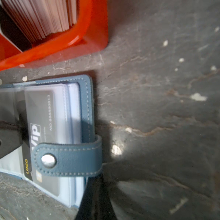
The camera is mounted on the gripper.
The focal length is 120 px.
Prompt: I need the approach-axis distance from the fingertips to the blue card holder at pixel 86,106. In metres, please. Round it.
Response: Roughly 0.02 metres ahead of the tips.

